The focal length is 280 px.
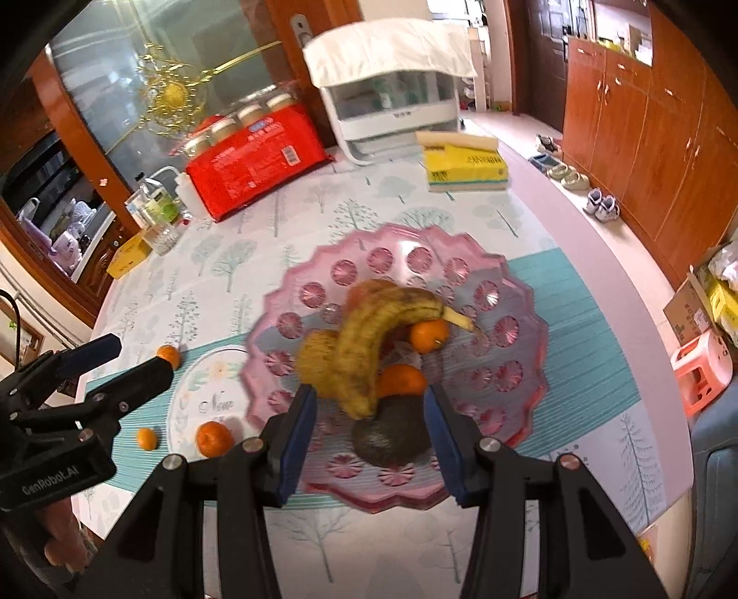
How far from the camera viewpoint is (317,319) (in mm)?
309

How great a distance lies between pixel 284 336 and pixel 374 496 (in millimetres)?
184

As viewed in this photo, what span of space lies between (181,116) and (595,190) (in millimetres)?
2032

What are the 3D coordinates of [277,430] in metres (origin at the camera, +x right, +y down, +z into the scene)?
(-0.031, 0.038, 0.087)

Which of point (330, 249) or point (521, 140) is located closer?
point (330, 249)

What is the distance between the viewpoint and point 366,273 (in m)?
0.319

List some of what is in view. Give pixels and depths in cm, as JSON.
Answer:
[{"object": "pink scalloped plate", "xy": [406, 231], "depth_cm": 30.0}, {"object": "spotted banana", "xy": [369, 341], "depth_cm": 20.3}, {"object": "dark avocado", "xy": [392, 438], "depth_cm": 18.8}]

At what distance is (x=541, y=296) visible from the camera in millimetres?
292

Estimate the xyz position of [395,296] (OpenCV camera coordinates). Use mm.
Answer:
(21, -17, 231)

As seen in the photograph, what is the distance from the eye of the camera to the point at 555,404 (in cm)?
22.8

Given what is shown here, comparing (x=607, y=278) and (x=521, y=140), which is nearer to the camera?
(x=607, y=278)

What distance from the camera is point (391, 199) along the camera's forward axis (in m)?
0.442

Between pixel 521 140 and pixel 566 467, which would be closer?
pixel 566 467

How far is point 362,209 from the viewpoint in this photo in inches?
17.49

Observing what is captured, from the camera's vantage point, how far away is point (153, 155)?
0.528 metres

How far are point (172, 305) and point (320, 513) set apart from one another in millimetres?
447

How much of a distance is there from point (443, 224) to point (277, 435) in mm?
376

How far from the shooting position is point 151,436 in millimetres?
285
